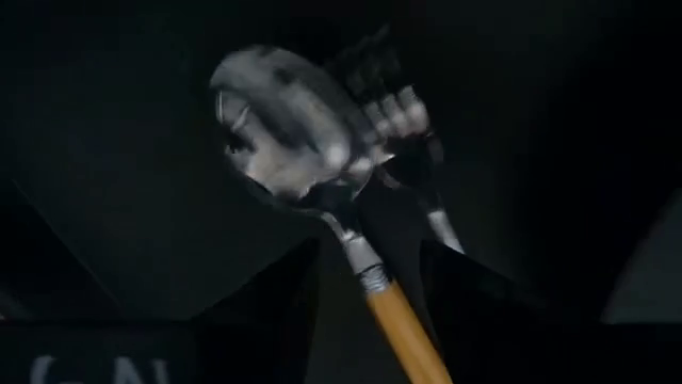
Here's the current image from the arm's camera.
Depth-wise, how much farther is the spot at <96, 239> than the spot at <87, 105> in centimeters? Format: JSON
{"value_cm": 2.6}

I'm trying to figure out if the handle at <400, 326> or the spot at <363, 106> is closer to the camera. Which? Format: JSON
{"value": "spot at <363, 106>"}

